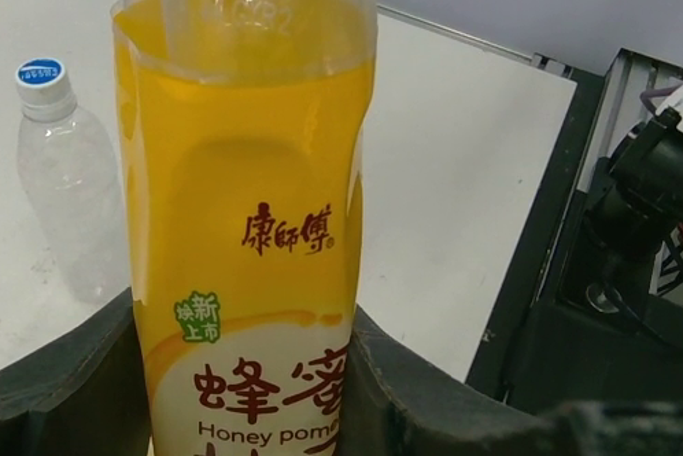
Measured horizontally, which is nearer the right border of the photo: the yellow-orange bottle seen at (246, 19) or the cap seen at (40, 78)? the yellow-orange bottle
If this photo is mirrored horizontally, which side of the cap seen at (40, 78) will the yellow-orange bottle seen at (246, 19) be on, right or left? left
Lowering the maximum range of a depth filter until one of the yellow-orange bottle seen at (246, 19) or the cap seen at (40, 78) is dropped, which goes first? the cap
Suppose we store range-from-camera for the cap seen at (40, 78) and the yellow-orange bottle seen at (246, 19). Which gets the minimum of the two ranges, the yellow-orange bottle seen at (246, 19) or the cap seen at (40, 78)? the yellow-orange bottle
